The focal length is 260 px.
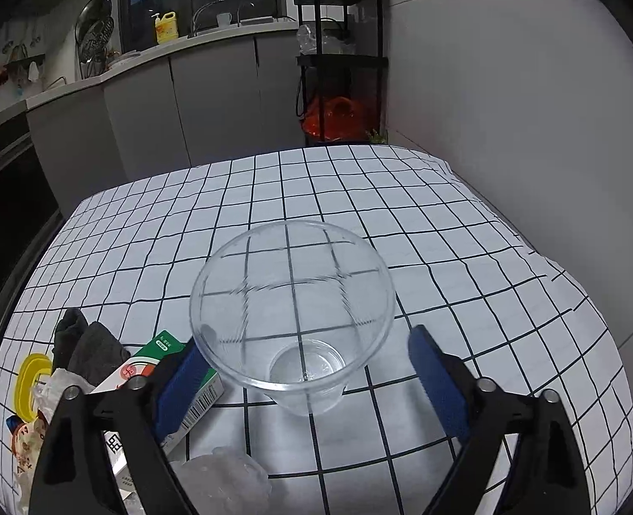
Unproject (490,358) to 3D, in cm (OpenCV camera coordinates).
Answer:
(12.8, 7.2, 14.9)

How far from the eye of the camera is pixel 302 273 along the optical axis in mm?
122

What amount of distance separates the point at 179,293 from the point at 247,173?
0.762 ft

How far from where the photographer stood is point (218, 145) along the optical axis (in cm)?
102.1

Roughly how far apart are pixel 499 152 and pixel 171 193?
529mm

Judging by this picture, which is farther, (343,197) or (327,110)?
(327,110)

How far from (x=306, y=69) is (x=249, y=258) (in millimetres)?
1055

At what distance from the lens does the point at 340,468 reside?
10.9cm

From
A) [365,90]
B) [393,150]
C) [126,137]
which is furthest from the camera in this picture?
[126,137]

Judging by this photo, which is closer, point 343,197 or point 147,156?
point 343,197

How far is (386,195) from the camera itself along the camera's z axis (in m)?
0.31

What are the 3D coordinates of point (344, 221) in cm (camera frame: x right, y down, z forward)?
(2.9, -3.8, 27.2)

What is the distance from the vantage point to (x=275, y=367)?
146 millimetres

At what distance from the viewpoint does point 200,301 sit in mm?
89

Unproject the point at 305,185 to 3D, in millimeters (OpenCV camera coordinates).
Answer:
(-15, -95, 336)

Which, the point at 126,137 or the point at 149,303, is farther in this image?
the point at 126,137

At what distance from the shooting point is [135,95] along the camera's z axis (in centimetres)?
75.4

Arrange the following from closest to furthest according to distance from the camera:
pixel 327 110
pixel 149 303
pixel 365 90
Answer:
pixel 149 303 < pixel 327 110 < pixel 365 90

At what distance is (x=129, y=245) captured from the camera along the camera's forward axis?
0.857 feet

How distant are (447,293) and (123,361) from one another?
25.8 cm

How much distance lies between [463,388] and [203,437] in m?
0.14

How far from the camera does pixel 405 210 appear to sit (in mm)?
287

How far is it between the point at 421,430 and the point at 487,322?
10.4 cm
